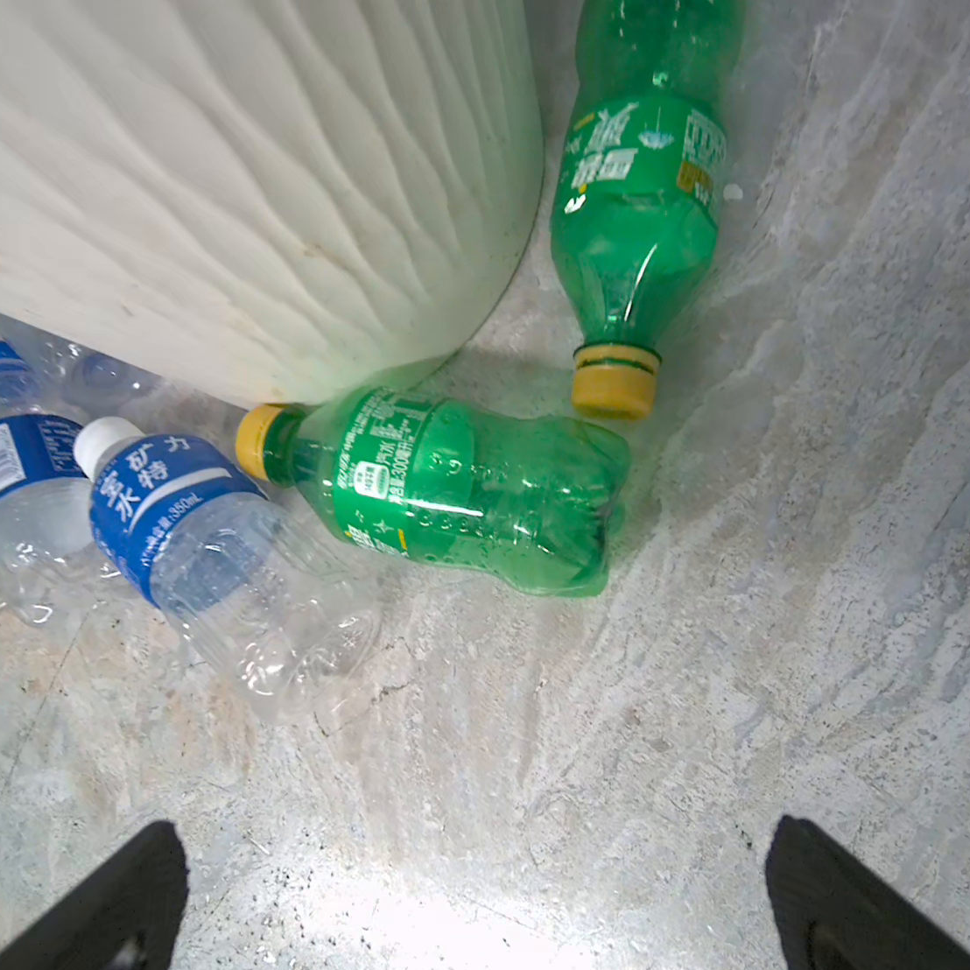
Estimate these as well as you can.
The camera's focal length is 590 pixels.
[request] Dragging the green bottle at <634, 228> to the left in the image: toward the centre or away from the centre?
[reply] Toward the centre.
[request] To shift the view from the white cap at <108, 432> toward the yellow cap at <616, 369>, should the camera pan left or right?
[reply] Right.
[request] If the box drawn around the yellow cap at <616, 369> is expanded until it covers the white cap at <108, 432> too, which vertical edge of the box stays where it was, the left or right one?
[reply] Right.
